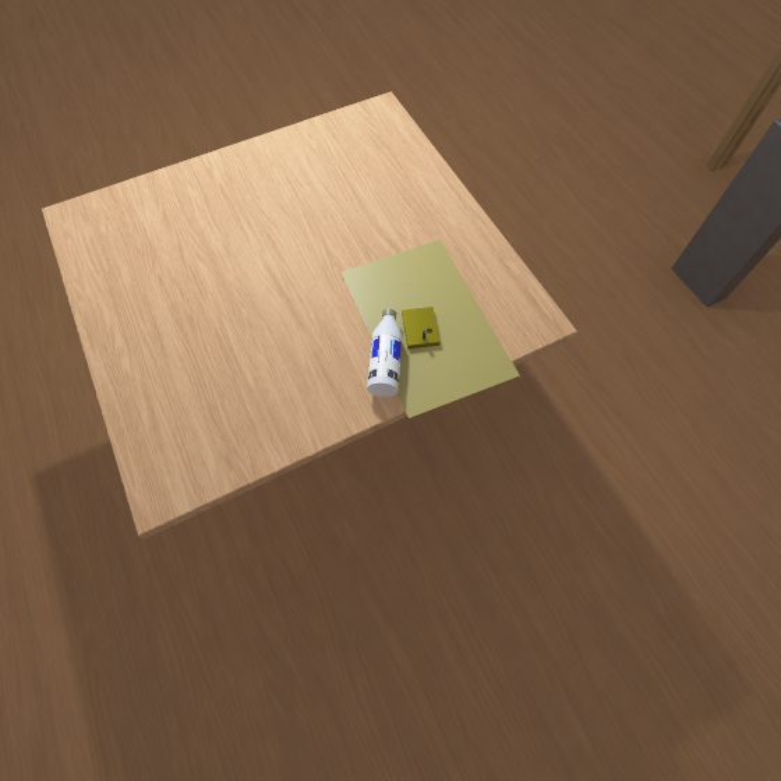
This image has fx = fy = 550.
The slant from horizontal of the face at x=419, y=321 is 0 deg.
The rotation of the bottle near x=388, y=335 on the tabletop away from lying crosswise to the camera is 86 deg.
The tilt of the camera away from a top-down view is 26 deg.
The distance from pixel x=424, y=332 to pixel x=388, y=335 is 0.079 m.
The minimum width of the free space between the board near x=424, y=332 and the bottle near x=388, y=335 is 0.013 m.
